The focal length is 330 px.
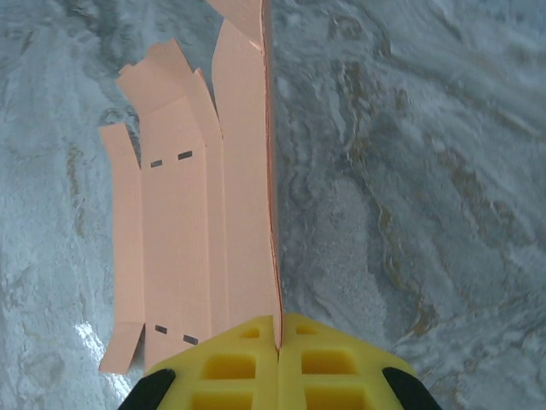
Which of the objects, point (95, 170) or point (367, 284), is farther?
point (95, 170)

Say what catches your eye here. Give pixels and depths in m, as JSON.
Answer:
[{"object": "paper box", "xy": [183, 222], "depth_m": 0.263}]

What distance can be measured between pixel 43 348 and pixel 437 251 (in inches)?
15.35

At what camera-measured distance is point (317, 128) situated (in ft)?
1.239

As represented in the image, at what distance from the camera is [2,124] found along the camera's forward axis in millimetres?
415

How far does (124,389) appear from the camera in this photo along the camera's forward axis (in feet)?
0.976

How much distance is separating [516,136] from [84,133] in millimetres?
494

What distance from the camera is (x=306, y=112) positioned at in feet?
1.268

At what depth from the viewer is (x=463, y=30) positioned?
41.1 cm

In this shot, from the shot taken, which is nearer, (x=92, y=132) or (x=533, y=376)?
(x=533, y=376)

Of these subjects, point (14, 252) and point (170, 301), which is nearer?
point (170, 301)

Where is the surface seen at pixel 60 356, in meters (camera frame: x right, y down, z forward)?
(-0.203, 0.143, 0.312)

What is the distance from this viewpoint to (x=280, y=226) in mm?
341

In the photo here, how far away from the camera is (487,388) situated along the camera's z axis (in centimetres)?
27.7

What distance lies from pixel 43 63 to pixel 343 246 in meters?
0.460

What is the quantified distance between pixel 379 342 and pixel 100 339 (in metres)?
0.260

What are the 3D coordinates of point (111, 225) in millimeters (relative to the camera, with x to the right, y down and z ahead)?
(-174, 22, 355)

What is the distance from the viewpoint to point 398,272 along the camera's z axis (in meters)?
0.316
